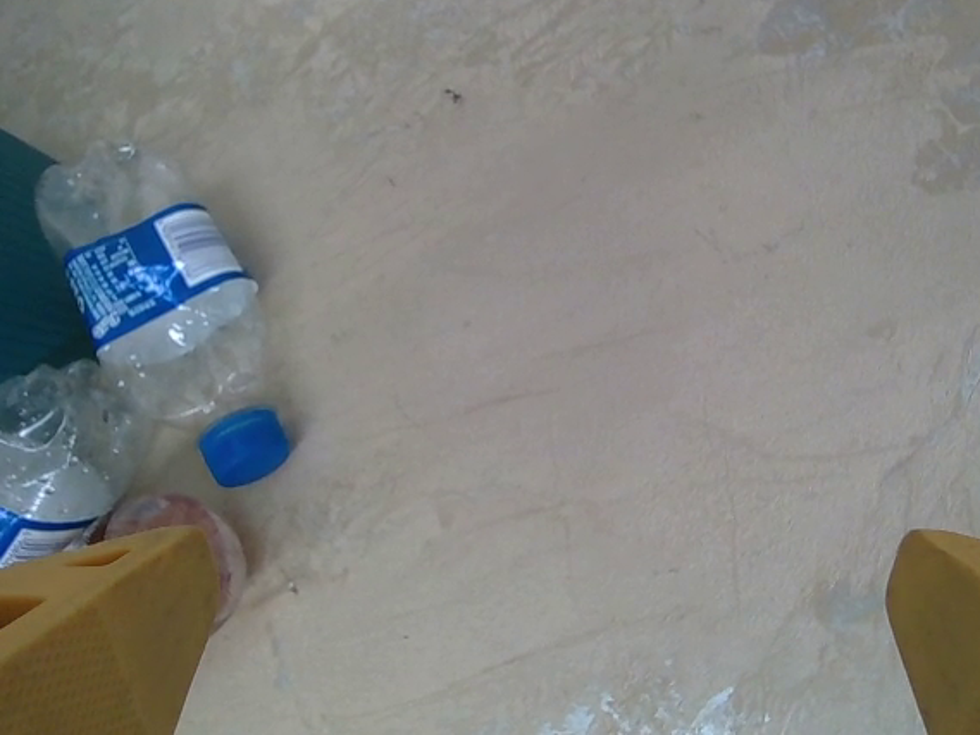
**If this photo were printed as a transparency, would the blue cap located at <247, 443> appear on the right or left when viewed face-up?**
left

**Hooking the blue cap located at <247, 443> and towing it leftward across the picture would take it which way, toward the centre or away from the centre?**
away from the centre

